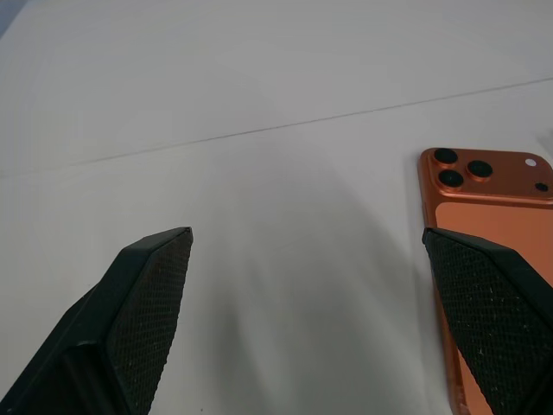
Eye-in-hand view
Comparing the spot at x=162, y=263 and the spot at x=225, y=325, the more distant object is the spot at x=225, y=325.
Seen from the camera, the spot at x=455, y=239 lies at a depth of 8.7 centimeters.
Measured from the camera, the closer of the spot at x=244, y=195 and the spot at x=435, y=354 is the spot at x=435, y=354.
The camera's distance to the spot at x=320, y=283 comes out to 18.0 centimeters.
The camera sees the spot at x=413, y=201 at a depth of 21.2 centimeters.
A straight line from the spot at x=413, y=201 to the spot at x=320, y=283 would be 8.2 centimeters long.
